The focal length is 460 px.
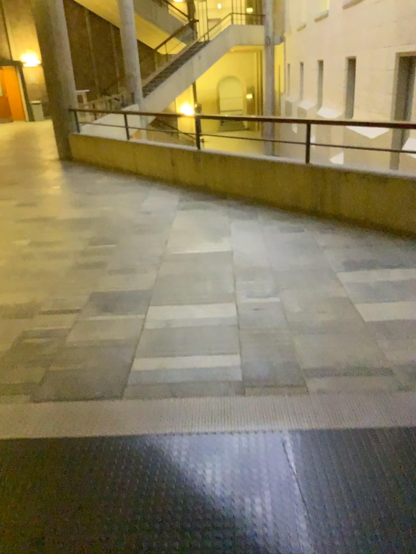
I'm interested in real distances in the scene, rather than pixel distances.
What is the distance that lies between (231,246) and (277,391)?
1961 mm

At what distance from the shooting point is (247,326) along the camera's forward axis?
9.10 feet

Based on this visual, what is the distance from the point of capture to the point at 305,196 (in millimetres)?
4859

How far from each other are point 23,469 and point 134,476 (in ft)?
1.46

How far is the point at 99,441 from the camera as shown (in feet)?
6.39

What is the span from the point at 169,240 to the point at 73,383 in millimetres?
2079

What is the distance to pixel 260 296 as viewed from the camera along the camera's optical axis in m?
3.12

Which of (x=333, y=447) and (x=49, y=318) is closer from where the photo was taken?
(x=333, y=447)

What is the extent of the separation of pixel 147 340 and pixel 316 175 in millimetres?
2863

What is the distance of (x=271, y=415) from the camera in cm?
206

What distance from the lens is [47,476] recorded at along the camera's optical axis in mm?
1779

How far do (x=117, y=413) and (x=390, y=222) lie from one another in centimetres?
312

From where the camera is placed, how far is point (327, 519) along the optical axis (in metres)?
1.54

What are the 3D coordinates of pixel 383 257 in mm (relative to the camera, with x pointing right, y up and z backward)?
(1371, 104, -3605)

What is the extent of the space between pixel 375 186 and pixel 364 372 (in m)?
2.45

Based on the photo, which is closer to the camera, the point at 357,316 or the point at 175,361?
the point at 175,361

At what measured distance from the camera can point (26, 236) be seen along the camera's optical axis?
4.59 m

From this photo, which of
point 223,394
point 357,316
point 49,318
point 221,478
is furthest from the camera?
point 49,318

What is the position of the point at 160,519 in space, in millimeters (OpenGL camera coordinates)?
(-158, -840, -1567)

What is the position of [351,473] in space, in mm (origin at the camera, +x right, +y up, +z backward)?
(530, -748, -1708)

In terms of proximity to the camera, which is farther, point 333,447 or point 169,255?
point 169,255

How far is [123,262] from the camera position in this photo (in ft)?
12.5

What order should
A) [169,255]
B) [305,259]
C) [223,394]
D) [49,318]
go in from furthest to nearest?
[169,255], [305,259], [49,318], [223,394]
